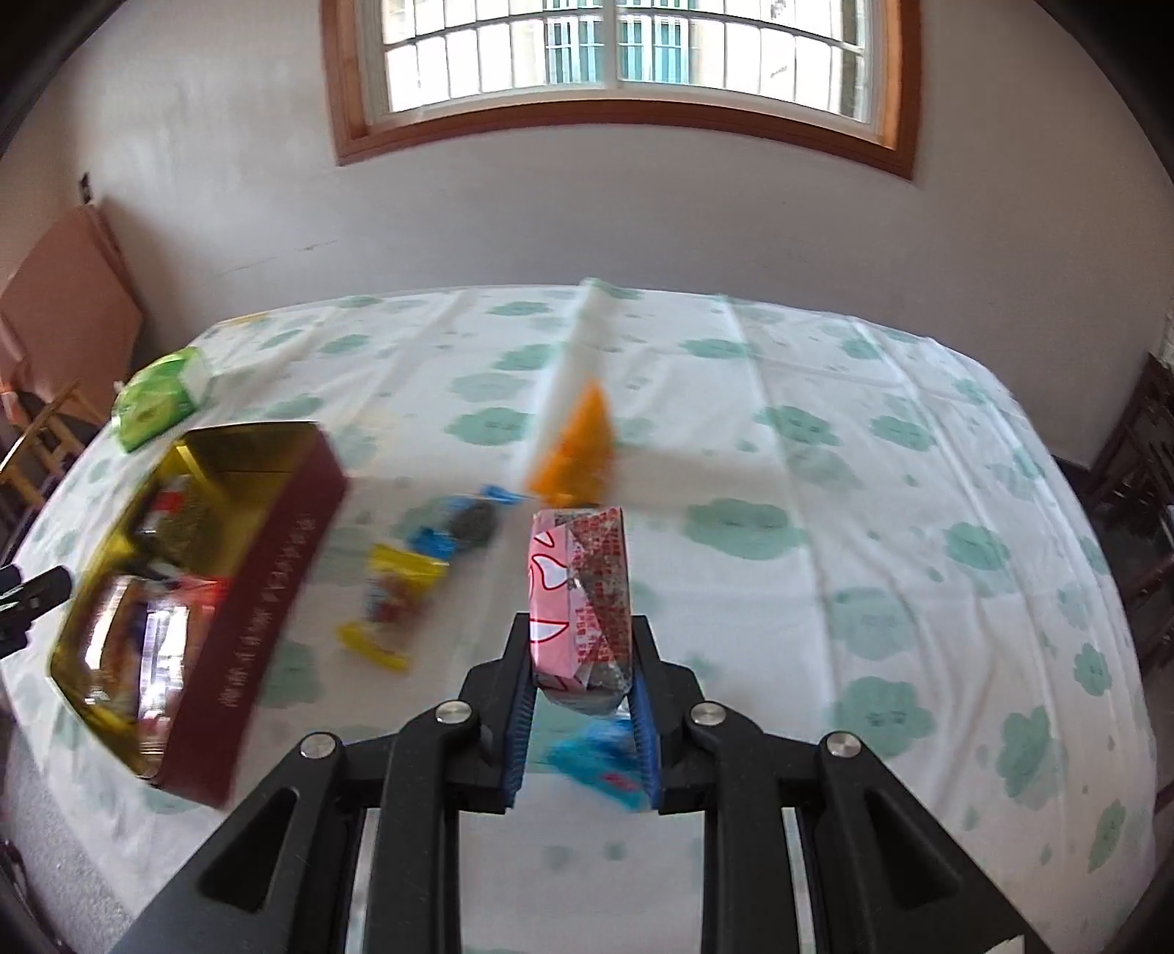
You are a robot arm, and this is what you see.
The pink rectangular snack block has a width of 2.4 centimeters.
